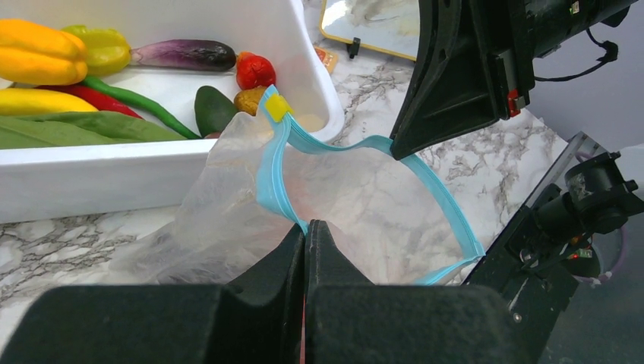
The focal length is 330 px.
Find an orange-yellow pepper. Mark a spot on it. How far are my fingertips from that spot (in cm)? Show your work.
Where the fingertips would meet: pixel (308, 227), depth ~ 14.9 cm
Orange-yellow pepper: pixel (43, 53), depth ~ 35.9 cm
Ahead = object depth - fingertip depth = 35.9 - 14.9 = 21.0 cm
Right of the fingertips ~ -30.3 cm
Down from the fingertips ~ -16.5 cm
Distance = sqrt(ahead**2 + right**2 + down**2) = sqrt(21.0**2 + (-30.3)**2 + (-16.5)**2) = 40.4 cm
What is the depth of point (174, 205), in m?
0.39
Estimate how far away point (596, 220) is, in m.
0.43
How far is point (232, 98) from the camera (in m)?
0.50
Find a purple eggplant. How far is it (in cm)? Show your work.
Location: (195, 54)
Opposite edges: (182, 68), (184, 40)
Span in pixels = sqrt((184 - 182)**2 + (68 - 40)**2) = 28 px
Physical span ~ 4.1 cm
Depth = focal length * physical span / span in pixels = 330 * 4.1 / 28 = 48.3 cm
